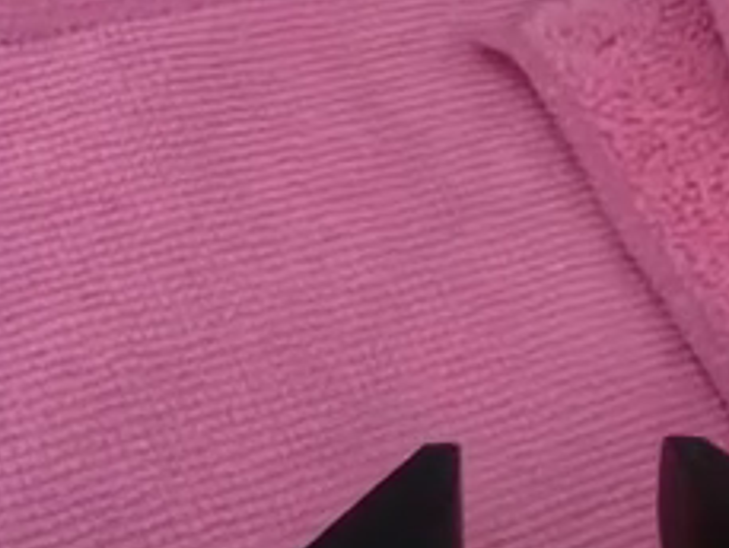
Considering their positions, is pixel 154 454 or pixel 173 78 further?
pixel 173 78

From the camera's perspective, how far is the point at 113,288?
0.485 feet

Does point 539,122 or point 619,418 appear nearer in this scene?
point 619,418

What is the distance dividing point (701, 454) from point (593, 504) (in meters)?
0.05

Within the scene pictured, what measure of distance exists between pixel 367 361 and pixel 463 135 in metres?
0.04

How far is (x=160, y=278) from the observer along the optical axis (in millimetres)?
149

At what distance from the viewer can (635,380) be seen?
0.15 metres

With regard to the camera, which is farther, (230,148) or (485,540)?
(230,148)

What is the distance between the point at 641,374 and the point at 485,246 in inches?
1.21

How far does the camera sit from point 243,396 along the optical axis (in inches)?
5.70

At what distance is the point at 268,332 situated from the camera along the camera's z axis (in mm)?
149

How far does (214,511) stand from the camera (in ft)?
0.45

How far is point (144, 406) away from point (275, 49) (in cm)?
6.0

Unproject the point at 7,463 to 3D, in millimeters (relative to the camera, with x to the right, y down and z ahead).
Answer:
(-46, 25, 139)

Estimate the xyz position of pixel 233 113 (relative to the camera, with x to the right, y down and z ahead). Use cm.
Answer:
(-1.9, -2.4, 16.1)

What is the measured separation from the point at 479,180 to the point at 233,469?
0.06 metres

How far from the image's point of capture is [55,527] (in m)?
0.14

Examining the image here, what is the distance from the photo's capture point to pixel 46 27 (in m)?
0.16

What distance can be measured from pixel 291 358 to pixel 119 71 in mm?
51

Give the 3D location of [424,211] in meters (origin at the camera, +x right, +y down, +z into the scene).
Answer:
(0.010, -0.009, 0.160)

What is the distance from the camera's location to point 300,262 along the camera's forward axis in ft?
0.51
